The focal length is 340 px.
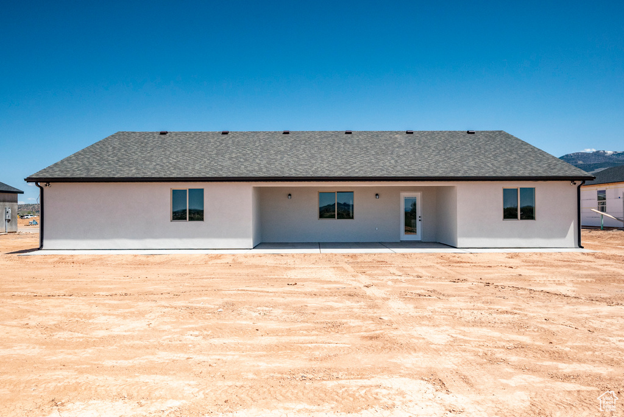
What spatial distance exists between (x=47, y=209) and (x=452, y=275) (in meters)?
14.0

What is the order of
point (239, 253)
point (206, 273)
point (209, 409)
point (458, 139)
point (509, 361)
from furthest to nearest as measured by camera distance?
point (458, 139) > point (239, 253) > point (206, 273) > point (509, 361) > point (209, 409)

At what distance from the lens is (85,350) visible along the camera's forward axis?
4.04m

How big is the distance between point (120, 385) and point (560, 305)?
653cm

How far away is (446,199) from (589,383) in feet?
36.9

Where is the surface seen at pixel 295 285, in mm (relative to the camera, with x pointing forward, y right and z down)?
(7492, -351, 1661)

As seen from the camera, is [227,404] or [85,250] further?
[85,250]

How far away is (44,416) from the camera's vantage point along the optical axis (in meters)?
2.68

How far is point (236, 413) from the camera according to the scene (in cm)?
275

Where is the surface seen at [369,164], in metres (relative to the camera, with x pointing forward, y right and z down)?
(13.87, 2.31, -1.78)

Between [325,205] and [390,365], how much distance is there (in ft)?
38.0

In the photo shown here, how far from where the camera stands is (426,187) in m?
15.0

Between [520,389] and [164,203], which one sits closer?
[520,389]

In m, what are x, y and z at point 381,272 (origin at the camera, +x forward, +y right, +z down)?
(8.80, 1.77, 1.64)

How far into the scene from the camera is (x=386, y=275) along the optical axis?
8430 mm

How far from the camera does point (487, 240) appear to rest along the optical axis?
12.8 m

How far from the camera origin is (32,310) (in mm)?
5660

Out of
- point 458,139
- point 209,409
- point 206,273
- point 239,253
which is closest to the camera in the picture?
point 209,409

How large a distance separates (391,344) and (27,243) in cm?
1827

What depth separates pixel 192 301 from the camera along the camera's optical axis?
20.4ft

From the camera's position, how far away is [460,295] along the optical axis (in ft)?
21.5

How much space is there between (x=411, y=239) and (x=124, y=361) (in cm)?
1312

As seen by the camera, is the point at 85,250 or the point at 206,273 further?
the point at 85,250
